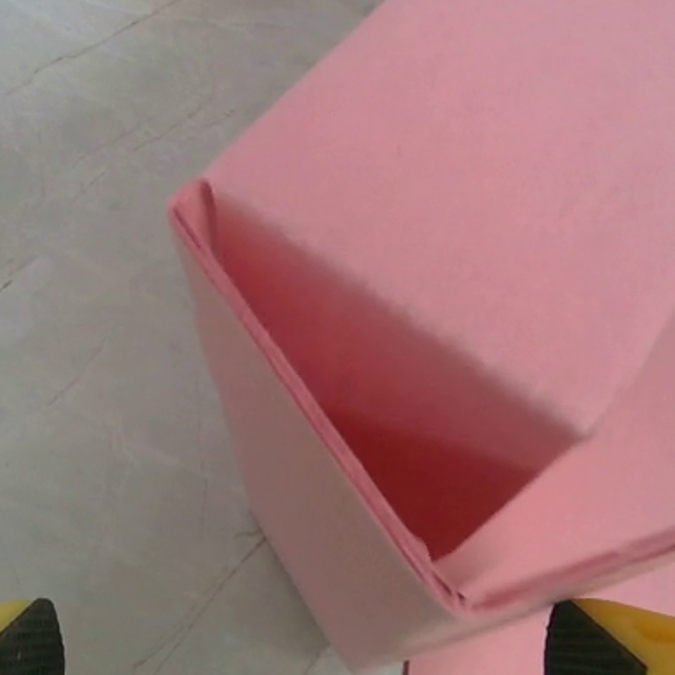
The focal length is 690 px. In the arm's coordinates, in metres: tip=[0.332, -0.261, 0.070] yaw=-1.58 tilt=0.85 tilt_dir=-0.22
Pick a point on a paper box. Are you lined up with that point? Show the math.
Paper box: pixel (480, 306)
Where the gripper would land, going straight down: (243, 640)
Offset right in the image ≈ 0.004 m
Offset up in the image ≈ 0.024 m
Image right, in the arm's axes = (cos(yaw), sin(yaw)) = (cos(-1.58), sin(-1.58)) = (-0.009, -1.000)
Image up, in the arm's axes = (-sin(yaw), cos(yaw)) = (1.000, -0.009)
Move = offset right × image right + offset up × image up = 0.004 × (-0.009, -1.000) + 0.024 × (1.000, -0.009) = (0.024, -0.004) m
Goal = tip + move = (0.332, -0.261) + (0.024, -0.004) = (0.356, -0.265) m
Length of the move = √(0.024² + (-0.004)²) = 0.024 m
Lined up (within 0.02 m)? 0.024 ≥ 0.02, so no
